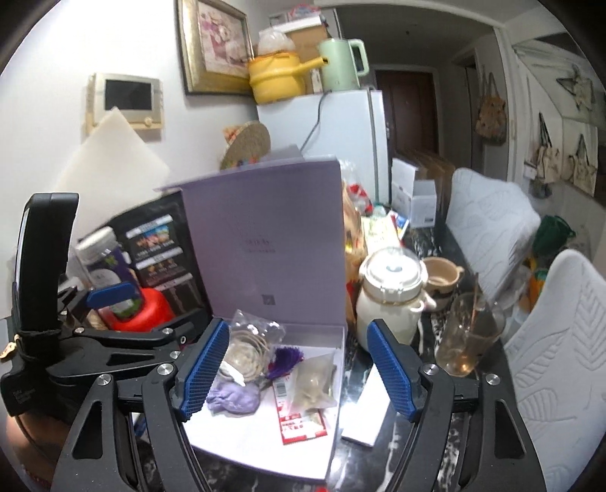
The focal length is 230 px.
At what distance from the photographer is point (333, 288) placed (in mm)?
304

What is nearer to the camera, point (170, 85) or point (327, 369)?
point (327, 369)

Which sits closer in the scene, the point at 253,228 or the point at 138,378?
the point at 138,378

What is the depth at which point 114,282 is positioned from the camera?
22.3 cm

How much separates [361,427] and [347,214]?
26.2 cm

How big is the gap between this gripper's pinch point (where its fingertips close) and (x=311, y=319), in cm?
21.3

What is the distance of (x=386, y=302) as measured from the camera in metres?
0.269

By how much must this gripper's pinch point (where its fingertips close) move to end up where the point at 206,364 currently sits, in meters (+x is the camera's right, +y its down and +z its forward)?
(-0.039, 0.008, -0.044)

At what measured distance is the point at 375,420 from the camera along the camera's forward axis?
228 mm

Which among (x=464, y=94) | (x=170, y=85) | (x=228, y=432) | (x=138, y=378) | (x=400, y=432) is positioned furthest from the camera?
(x=464, y=94)

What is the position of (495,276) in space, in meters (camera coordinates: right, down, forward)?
(0.425, 0.040, 0.367)

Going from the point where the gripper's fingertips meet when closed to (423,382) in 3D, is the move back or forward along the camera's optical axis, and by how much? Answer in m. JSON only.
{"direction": "back", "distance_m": 0.059}

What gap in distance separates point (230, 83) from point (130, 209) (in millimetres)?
683

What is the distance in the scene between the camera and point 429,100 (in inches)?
98.55

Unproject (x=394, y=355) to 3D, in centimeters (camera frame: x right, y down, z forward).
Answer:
(4.0, 4.1, 8.5)

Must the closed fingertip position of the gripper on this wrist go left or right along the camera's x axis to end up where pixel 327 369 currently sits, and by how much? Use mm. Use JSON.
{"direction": "right", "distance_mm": 35}

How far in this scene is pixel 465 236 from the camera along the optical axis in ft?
1.811

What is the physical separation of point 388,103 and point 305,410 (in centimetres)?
382.3

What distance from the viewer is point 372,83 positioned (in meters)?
2.661

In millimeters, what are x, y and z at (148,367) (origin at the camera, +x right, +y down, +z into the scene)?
(-76, 56, 92)

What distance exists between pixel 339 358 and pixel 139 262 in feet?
1.163

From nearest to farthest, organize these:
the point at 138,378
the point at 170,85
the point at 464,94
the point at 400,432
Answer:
the point at 138,378
the point at 400,432
the point at 170,85
the point at 464,94

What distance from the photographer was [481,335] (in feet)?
0.780

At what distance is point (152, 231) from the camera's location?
31.9 centimetres

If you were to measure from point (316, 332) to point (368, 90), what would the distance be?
0.854m

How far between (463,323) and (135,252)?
0.511 m

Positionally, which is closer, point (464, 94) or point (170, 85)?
point (170, 85)
